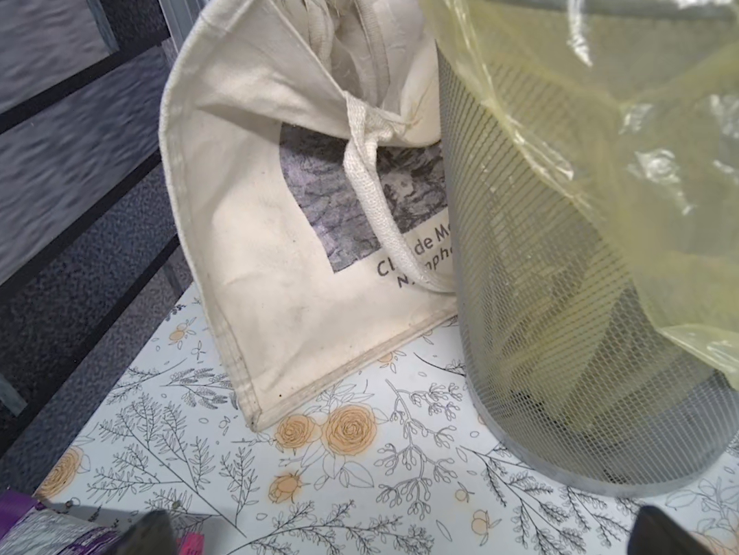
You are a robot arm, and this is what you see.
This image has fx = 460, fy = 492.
Could you work out how far sideways the hand needs to shift to line up with the cream cloth bag at (318, 245) in centimetres? Answer in a sentence.
To be in line with the cream cloth bag at (318, 245), the fingertips should slide 5.5 cm to the left.
Robot, how far forward along the approach axis is the cream cloth bag at (318, 245) from your fingertips in centimetres? Answer in a sentence.
The forward offset of the cream cloth bag at (318, 245) from the gripper's fingertips along the approach axis is 23.4 cm.
